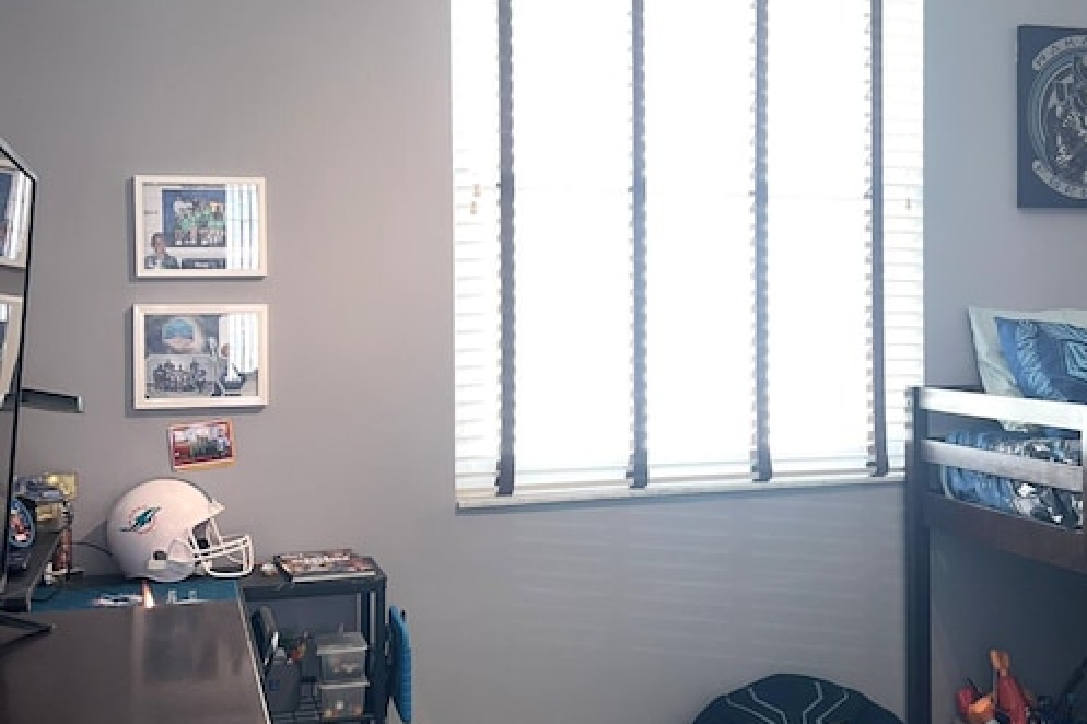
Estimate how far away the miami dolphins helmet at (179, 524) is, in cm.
278.9
